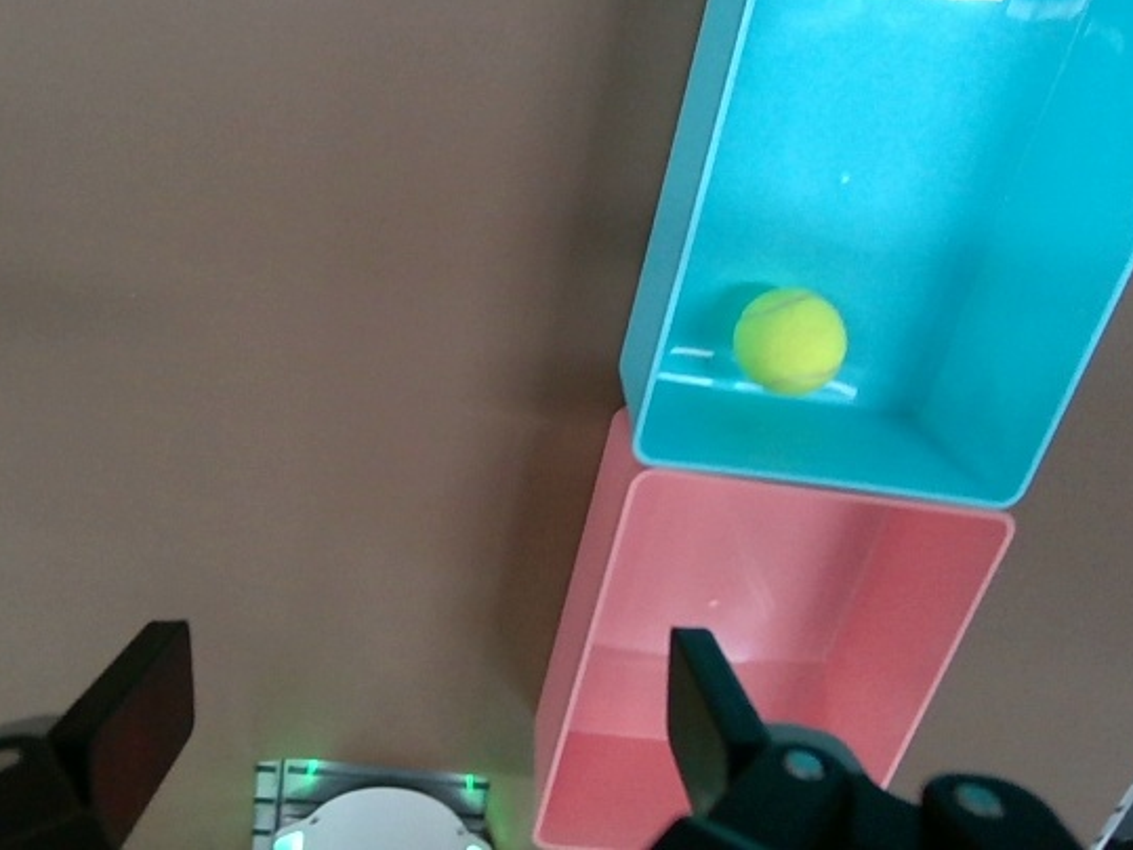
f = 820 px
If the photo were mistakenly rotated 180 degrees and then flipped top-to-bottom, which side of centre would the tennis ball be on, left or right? left
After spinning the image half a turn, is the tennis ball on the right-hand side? no
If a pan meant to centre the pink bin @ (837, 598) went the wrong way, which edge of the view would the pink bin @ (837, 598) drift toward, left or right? right
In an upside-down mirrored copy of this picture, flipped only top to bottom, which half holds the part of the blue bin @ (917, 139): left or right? right
